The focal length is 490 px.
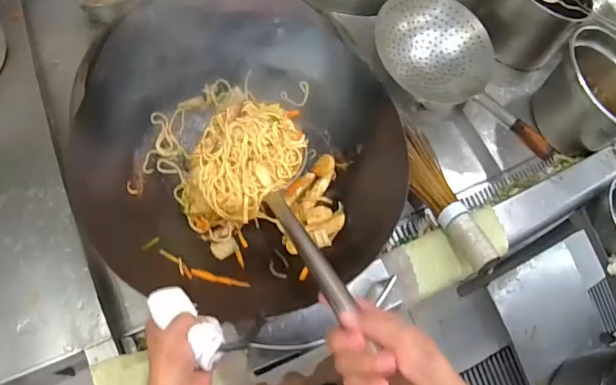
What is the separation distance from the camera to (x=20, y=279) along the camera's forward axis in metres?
0.72

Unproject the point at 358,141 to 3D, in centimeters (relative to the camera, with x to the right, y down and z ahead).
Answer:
(7.3, -7.4, 70.4)

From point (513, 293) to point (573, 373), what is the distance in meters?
0.34

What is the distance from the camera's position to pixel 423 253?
0.80m

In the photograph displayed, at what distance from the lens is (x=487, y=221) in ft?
2.69

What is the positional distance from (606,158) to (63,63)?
46.85 inches

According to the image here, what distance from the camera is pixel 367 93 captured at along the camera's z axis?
686mm

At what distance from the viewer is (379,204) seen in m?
0.64

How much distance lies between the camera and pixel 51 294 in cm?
71.1

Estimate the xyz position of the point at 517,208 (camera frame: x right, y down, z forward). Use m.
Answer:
(0.393, 0.022, 0.861)

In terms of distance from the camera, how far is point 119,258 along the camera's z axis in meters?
0.60

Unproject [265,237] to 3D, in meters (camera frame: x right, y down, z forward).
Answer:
(-0.058, 0.061, 0.670)

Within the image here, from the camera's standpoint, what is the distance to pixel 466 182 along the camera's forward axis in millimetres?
907

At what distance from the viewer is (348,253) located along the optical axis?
0.62 metres
